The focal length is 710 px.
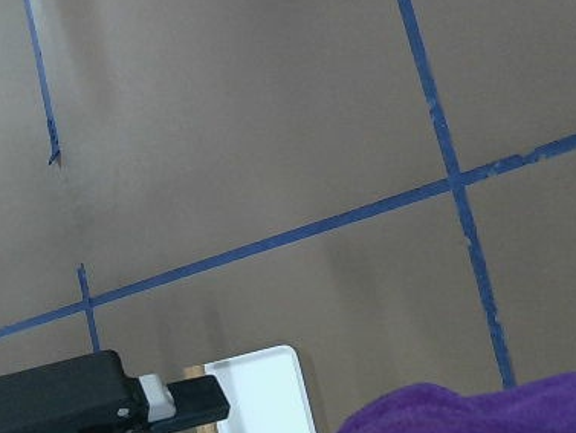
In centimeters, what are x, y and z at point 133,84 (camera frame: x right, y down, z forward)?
(-15.1, -12.8, 70.0)

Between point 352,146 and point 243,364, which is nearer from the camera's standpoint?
point 352,146

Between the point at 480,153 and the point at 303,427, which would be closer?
the point at 480,153

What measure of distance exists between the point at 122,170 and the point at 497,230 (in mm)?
375

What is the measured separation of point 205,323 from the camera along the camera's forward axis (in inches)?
25.36

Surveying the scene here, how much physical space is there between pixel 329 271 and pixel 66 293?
0.317m

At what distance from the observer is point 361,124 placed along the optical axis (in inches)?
22.31

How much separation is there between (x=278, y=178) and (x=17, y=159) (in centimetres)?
34.7

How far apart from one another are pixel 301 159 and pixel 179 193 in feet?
0.445

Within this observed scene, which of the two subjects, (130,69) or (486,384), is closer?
(486,384)

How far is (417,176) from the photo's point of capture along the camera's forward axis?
1.770ft

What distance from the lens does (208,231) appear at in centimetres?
64.5

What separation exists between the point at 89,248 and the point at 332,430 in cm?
32.1

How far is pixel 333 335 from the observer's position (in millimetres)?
573

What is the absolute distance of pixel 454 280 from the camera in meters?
0.521

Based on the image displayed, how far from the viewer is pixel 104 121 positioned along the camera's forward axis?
28.32 inches

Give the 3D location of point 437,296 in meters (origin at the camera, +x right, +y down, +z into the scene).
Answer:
(0.112, 0.060, 0.527)

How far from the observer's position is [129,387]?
30.0 centimetres

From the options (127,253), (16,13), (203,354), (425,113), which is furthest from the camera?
(16,13)

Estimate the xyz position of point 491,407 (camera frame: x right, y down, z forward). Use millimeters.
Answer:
(68, 64, 231)

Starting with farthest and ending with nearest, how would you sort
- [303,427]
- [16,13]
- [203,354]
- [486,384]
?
[16,13] → [203,354] → [303,427] → [486,384]

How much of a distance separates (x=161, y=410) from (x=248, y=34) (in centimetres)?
40.6

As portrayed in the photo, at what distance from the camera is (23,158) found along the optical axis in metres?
0.785
